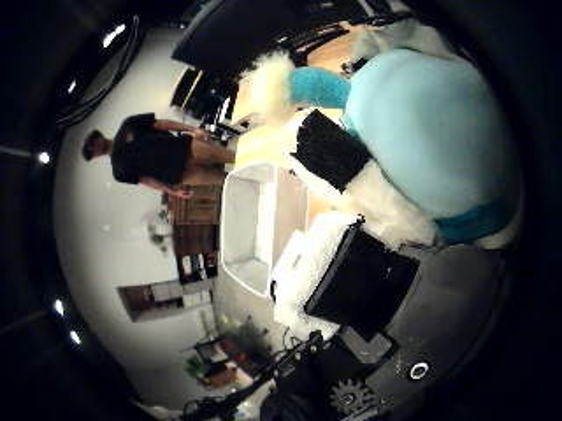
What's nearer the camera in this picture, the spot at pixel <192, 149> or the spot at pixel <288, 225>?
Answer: the spot at pixel <288, 225>
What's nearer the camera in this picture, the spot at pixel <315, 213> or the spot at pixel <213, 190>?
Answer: the spot at pixel <315, 213>
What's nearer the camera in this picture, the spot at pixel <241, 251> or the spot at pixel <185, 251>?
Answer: the spot at pixel <241, 251>
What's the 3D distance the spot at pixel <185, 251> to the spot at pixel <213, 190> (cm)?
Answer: 116.8cm
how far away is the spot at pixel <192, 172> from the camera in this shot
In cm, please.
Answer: 94.2cm
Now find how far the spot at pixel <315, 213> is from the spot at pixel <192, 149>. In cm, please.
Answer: 101.3cm
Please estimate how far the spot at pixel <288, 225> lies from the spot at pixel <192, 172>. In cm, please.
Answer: 101.9cm
